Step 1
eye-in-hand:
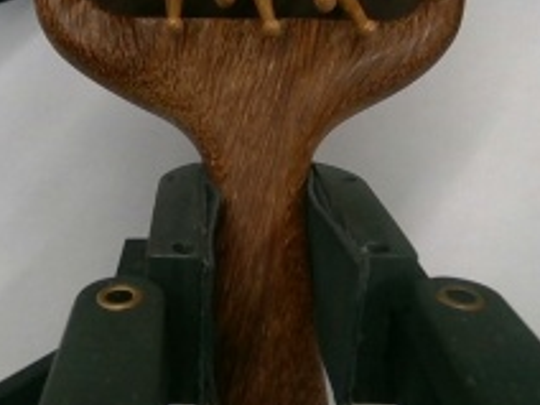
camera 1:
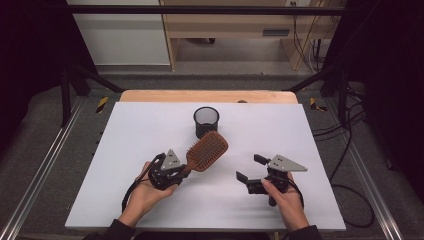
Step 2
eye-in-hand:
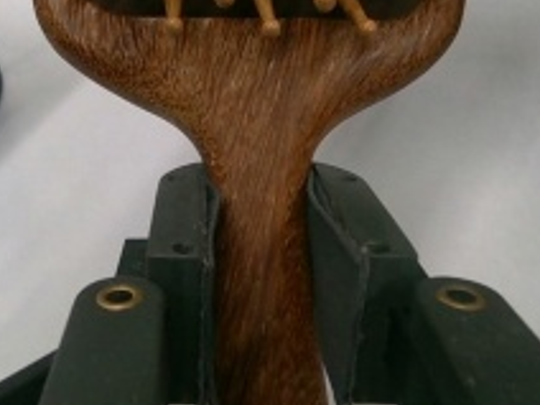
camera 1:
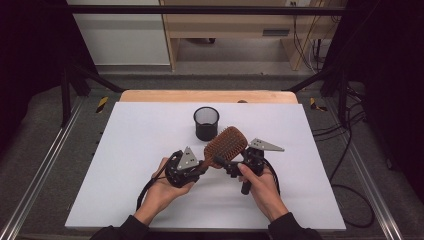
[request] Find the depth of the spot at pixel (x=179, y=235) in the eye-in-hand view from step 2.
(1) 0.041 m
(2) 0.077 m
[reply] 2
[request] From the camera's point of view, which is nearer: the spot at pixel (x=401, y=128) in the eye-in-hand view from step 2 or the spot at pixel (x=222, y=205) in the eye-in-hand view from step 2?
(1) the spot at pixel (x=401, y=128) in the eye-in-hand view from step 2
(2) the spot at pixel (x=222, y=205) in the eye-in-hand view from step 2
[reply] 2
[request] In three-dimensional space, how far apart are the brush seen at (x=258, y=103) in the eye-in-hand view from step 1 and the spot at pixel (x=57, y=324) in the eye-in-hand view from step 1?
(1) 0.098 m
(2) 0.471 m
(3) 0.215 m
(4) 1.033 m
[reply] 1
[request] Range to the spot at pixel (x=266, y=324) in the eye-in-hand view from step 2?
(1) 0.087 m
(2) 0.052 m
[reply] 1
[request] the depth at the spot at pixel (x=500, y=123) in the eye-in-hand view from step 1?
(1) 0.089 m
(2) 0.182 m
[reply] 2
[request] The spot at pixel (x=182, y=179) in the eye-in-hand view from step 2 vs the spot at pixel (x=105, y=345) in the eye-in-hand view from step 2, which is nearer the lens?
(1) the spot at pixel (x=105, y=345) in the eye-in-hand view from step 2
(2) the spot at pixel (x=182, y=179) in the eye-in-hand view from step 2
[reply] 1
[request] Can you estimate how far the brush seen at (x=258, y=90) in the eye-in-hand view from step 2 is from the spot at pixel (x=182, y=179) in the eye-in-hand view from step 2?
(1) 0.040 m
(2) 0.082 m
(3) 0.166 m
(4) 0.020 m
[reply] 4
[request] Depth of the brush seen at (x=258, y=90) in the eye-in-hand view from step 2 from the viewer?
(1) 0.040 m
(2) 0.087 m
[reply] 2
